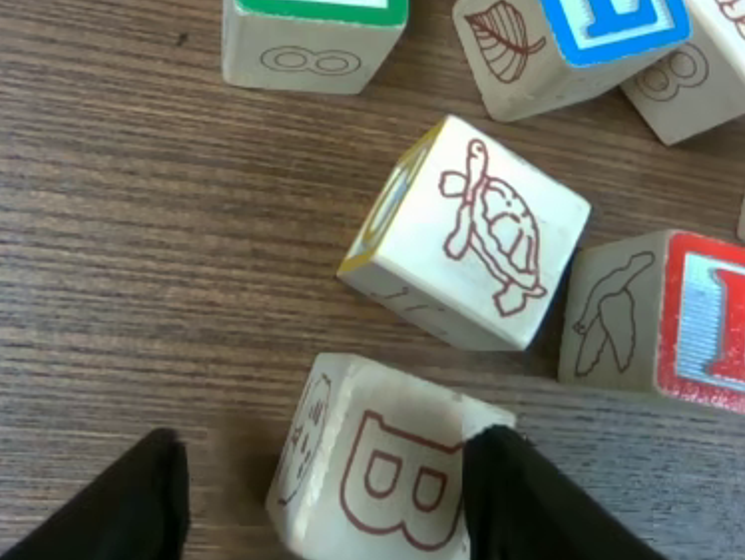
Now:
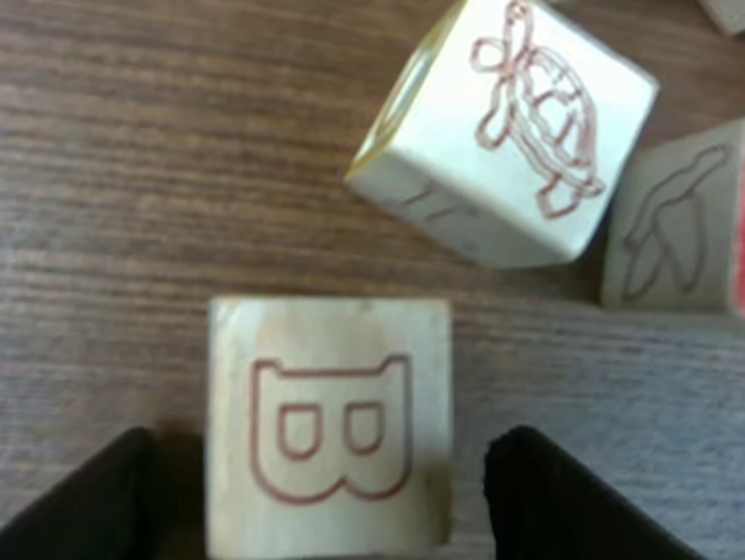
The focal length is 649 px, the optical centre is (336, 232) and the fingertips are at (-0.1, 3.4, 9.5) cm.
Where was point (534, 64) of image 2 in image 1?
[490, 190]
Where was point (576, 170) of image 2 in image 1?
[526, 276]
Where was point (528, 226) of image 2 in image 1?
[487, 322]
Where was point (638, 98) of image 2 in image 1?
[575, 217]
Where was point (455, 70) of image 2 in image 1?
[426, 196]
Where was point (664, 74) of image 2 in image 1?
[610, 181]
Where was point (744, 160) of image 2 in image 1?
[664, 265]
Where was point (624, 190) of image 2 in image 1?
[574, 283]
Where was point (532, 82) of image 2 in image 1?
[488, 206]
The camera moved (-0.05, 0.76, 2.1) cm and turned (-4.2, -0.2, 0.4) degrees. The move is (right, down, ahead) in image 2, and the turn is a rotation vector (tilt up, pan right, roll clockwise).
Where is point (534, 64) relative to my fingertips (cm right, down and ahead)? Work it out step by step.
In image 1: (490, 190)
Lens distortion: small
Corrected for the turn = (490, 190) rotated by (4.2, 0.2, -0.4) degrees = (493, 141)
Shift in y = 141 − 64 = 77 px
Pixels from centre = 141 − 232 = -91 px
Depth = (focal length × move down − pixels from centre × move ahead) ÷ shift = (649 × 0.76 − (-91) × 2.1) ÷ 77 = (493.24 − (-191.1)) ÷ 77 = 684.34 ÷ 77 = 8.9 cm
Right of the camera = (x − centre x) × depth ÷ focal length = (534 − 336) × 8.9 ÷ 649 = 2.7 cm
Down from the camera = (y − centre y) × depth ÷ focal length = (64 − 232) × 8.9 ÷ 649 = -2.3 cm
Offset = (right, down, depth) − fingertips = (2.7, -2.3, 8.9) − (-0.1, 3.4, 9.5) = (2.8, -5.7, -0.6) cm
Between the fingers? no
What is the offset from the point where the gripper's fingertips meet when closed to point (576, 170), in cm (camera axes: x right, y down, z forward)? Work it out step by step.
In image 1: (526, 276)
Lens distortion: small
Corrected for the turn = (526, 276) rotated by (4.2, 0.2, -0.4) degrees = (528, 227)
Shift in y = 227 − 170 = 57 px
Pixels from centre = 227 − 232 = -5 px
Depth = (focal length × move down − pixels from centre × move ahead) ÷ shift = (649 × 0.76 − (-5) × 2.1) ÷ 57 = (493.24 − (-10.5)) ÷ 57 = 503.74 ÷ 57 = 8.8 cm
Right of the camera = (x − centre x) × depth ÷ focal length = (576 − 336) × 8.8 ÷ 649 = 3.3 cm
Down from the camera = (y − centre y) × depth ÷ focal length = (170 − 232) × 8.8 ÷ 649 = -0.8 cm
Offset = (right, down, depth) − fingertips = (3.3, -0.8, 8.8) − (-0.1, 3.4, 9.5) = (3.4, -4.2, -0.7) cm
Between the fingers? no
